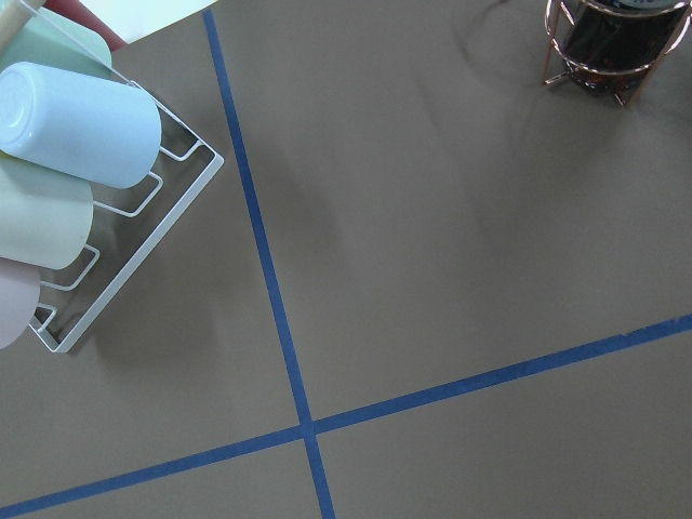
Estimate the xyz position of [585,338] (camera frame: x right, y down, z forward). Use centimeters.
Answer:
(16.3, 5.2, 34.4)

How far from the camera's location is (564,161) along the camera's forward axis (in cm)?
36.9

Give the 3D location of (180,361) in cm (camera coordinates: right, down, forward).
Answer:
(-13.9, 8.3, 41.9)

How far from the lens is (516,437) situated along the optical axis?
13.52 inches

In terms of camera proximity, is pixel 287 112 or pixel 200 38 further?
pixel 200 38

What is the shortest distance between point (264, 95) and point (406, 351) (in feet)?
0.836

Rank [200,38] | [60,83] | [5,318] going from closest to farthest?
[60,83] < [5,318] < [200,38]

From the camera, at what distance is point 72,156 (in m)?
0.328

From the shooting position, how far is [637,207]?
351 mm

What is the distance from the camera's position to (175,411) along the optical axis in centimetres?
41.2

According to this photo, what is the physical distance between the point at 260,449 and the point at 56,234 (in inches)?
8.46

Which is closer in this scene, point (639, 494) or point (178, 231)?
point (639, 494)

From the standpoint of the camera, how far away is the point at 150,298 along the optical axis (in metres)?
0.438

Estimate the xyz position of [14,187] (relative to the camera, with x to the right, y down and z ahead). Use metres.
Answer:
(-0.214, -0.048, 0.322)

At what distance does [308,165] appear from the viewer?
0.422 meters

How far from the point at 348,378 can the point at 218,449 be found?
11.9 centimetres

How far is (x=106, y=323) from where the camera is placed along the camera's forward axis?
44.5cm

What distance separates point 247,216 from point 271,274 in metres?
0.056

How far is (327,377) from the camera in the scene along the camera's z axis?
38.5 cm

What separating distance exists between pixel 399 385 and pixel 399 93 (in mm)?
233

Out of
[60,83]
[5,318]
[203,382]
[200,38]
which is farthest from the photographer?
[200,38]

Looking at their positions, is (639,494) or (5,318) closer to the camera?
(639,494)

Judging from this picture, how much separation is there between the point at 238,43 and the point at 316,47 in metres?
0.077
